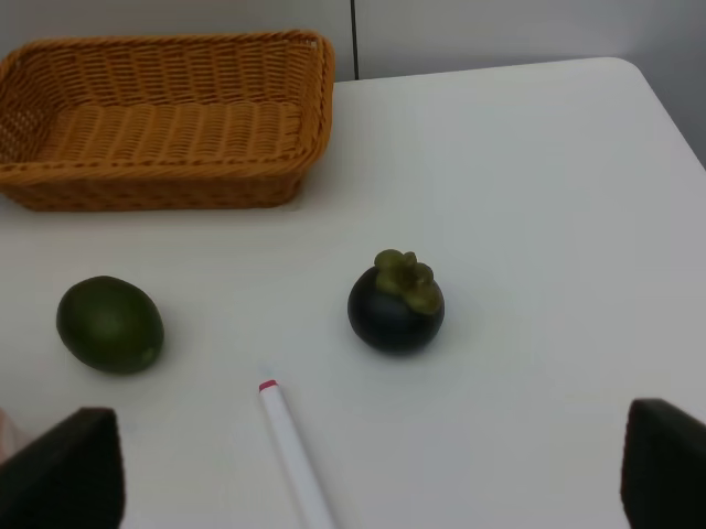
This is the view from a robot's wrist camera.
(1) Find the distance between point (640, 116) and point (644, 244). Answer in centimeters. Tell me briefly.
Solution: About 15.6 cm apart.
(2) Does point (327, 58) lie farther from the camera than point (31, 352)?
Solution: yes
(3) How far away does point (644, 244) sit from the point where this was shot? Answer in centimeters. Tell me briefly.
Solution: Roughly 48.7 cm from the viewpoint.
(4) how far is it point (323, 149) to point (115, 121)
Answer in centimeters. Tell me briefly.
Solution: 24.6 cm
